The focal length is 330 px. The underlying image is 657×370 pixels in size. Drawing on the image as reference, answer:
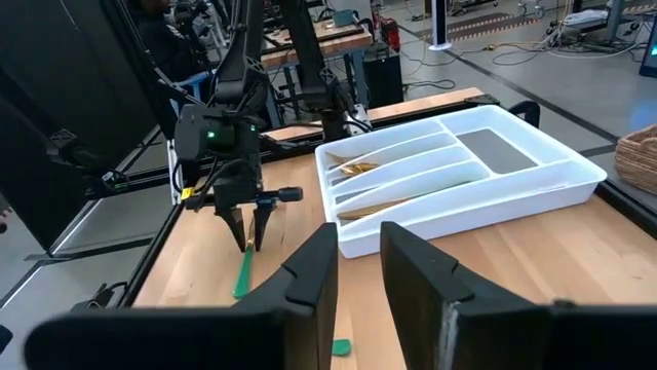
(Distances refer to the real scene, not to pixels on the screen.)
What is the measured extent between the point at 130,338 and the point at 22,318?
2484 mm

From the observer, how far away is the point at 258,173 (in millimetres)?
525

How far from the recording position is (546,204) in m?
0.467

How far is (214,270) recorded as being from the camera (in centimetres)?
52.4

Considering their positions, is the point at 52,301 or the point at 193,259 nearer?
the point at 193,259

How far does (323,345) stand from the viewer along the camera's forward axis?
0.073m

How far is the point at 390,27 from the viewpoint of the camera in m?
3.430

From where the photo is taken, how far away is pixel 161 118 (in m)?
0.735

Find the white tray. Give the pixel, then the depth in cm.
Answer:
(462, 170), 54.4 cm

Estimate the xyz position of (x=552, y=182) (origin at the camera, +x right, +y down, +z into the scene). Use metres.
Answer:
(0.331, -0.001, 0.490)

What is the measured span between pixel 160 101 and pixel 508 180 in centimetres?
68.6

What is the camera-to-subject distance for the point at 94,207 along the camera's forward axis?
2713 mm

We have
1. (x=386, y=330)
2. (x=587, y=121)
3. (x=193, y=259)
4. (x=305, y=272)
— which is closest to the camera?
(x=305, y=272)

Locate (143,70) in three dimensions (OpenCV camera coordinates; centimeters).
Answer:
(-37.8, -23.1, 68.3)

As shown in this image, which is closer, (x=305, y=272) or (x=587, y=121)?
(x=305, y=272)

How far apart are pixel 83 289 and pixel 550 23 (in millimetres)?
5144

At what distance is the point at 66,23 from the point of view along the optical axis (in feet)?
9.599

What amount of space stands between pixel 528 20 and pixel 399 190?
5151 millimetres
